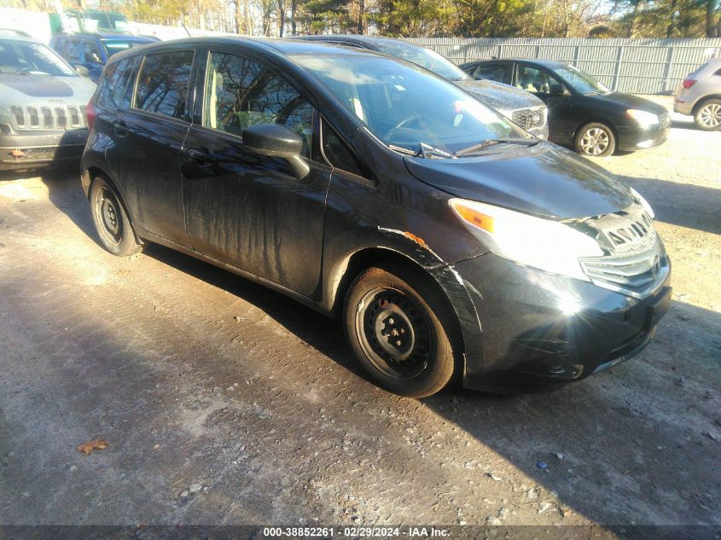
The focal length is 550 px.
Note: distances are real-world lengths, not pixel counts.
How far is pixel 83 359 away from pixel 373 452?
1985 mm

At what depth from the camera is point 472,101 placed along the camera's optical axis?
159 inches

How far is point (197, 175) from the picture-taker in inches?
148

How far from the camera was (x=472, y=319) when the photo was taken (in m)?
2.61

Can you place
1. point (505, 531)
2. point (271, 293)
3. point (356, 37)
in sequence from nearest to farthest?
point (505, 531), point (271, 293), point (356, 37)

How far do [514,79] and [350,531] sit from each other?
9.96 m

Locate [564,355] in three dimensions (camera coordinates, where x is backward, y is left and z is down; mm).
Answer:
(-2566, -959, 401)

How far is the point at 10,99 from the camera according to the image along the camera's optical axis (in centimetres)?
714

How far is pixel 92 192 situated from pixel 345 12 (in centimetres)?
3203

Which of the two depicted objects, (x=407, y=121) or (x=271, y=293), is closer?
(x=407, y=121)

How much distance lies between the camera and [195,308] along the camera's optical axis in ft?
13.5

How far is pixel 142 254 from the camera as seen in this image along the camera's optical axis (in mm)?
5262

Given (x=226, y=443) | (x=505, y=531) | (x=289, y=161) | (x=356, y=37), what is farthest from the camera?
(x=356, y=37)

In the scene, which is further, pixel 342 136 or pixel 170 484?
pixel 342 136

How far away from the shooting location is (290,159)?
3.14 m

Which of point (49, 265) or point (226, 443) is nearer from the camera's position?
point (226, 443)

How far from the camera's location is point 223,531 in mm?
2186

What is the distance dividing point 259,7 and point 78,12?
2543 centimetres

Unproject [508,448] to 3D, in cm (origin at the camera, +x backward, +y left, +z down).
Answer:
(-268, -73, 88)

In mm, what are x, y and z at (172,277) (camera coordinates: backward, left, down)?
(-4723, 1624, 66)

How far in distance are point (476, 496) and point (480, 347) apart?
0.67 m

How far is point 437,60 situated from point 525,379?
7067 mm

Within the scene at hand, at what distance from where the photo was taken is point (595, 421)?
2.87 m
